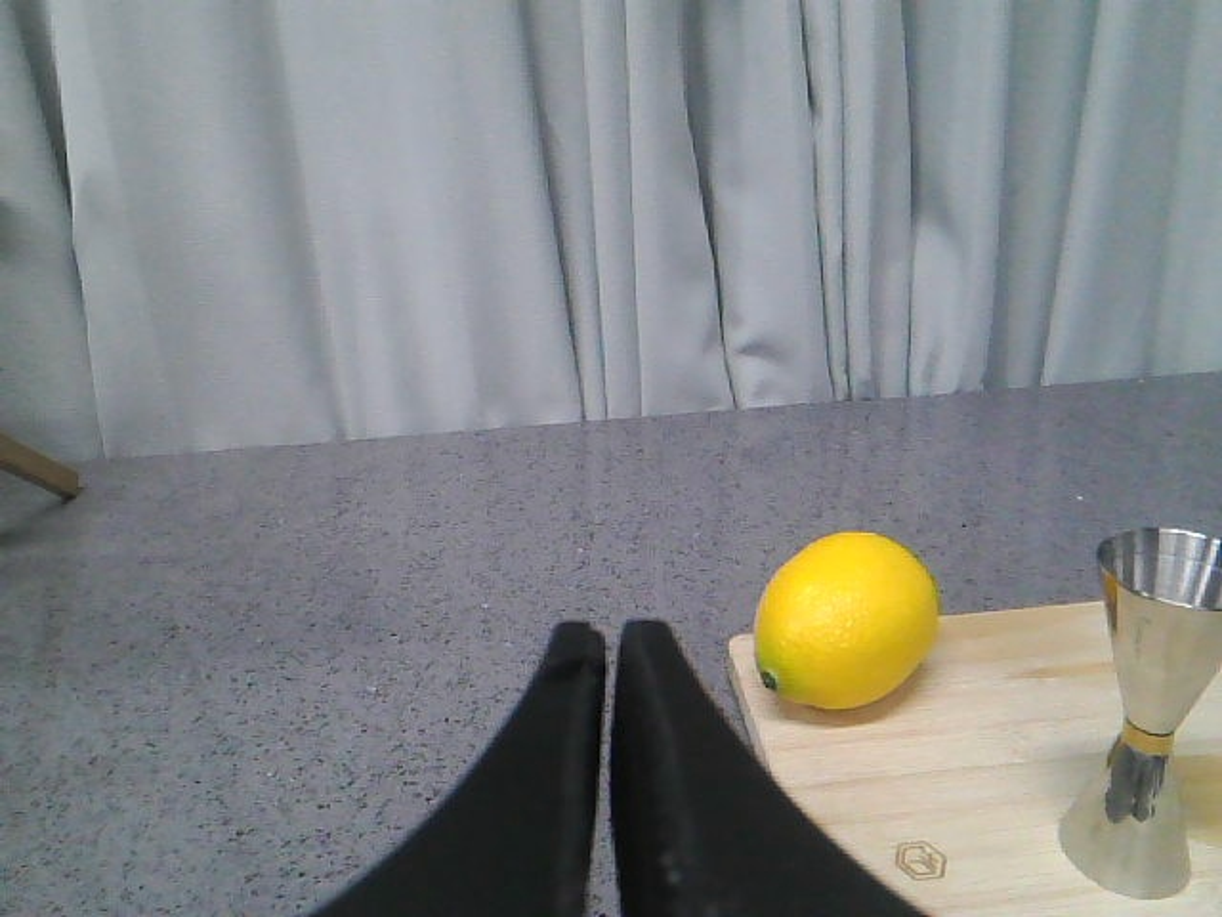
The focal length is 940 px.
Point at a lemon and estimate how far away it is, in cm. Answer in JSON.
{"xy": [846, 619], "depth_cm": 37.7}
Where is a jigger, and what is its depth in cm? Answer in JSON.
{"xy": [1121, 831], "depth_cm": 31.9}
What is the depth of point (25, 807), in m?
0.403
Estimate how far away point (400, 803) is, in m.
0.393
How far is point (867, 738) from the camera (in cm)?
38.8
